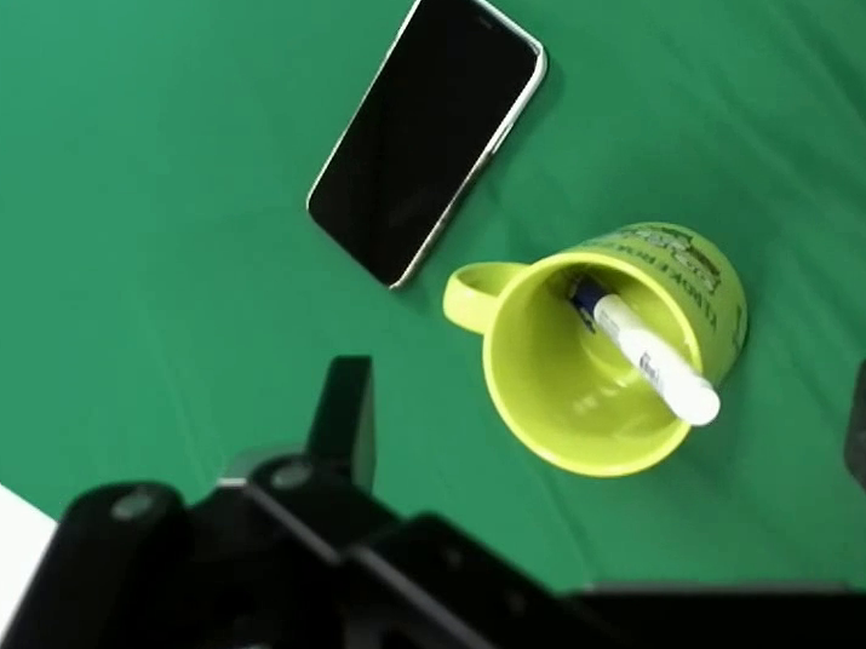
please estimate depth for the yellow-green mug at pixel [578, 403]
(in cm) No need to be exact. Approximately 37 cm.
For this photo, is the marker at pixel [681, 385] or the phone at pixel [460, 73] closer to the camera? The marker is the nearer one.
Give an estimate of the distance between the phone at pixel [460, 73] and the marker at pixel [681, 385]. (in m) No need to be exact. The distance is about 0.20 m.
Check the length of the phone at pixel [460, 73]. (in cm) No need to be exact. Probably 15 cm.
